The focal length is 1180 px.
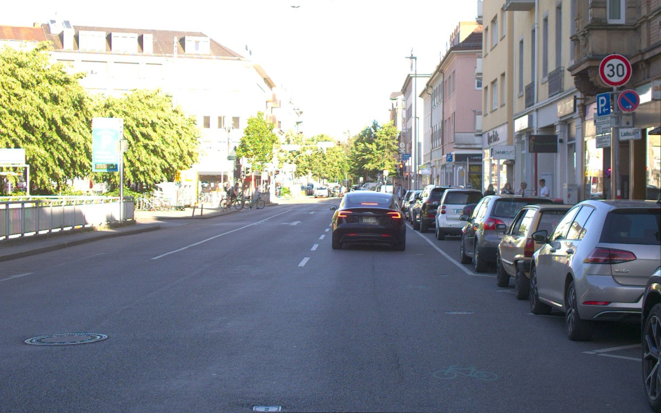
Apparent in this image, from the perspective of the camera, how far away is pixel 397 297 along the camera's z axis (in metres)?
16.0

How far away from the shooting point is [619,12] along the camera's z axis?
28385 millimetres

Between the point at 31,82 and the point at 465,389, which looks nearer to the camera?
the point at 465,389

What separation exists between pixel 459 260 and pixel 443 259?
0.33 meters

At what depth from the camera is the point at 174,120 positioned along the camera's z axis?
2751 inches

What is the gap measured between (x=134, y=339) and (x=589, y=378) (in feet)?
14.1

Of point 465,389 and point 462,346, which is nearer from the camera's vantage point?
point 465,389

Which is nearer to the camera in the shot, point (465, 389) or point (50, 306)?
point (465, 389)

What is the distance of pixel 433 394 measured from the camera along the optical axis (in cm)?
865

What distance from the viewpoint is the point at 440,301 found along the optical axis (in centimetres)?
1561

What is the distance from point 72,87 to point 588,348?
157 feet

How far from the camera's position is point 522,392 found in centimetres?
876

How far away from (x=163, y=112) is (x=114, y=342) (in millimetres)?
57372

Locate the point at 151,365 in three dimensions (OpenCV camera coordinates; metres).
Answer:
(-1.45, 1.33, 9.70)

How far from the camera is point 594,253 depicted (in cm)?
1170

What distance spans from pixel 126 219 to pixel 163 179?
27436 mm

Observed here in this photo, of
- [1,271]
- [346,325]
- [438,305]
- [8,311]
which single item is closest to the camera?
[346,325]

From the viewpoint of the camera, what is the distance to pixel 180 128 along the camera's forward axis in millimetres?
69083

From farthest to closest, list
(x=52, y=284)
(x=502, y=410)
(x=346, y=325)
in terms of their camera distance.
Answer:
(x=52, y=284)
(x=346, y=325)
(x=502, y=410)

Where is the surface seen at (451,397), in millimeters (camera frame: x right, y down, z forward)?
(885, 1401, 8505)

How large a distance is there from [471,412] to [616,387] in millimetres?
1748

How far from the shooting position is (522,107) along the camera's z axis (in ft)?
175

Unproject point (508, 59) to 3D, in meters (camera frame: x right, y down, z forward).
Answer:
(8.81, -6.93, 57.63)
